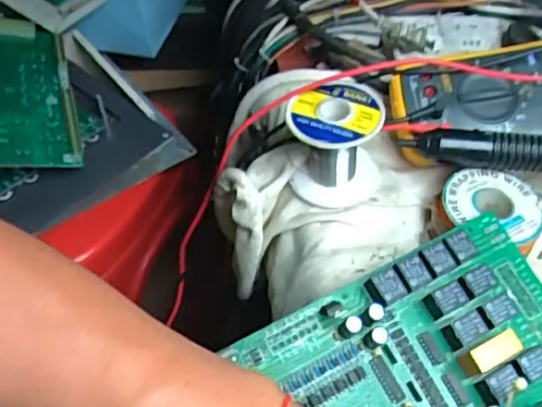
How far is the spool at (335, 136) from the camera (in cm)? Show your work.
Endpoints: (336, 81), (336, 208)
Real span ~ 9.0 cm
Apparent span = 208 - 81 = 127 px
Focal length ~ 610 px
Distance from the camera = focal length * real span / apparent span = 610 * 9.0 / 127 = 43.2 cm
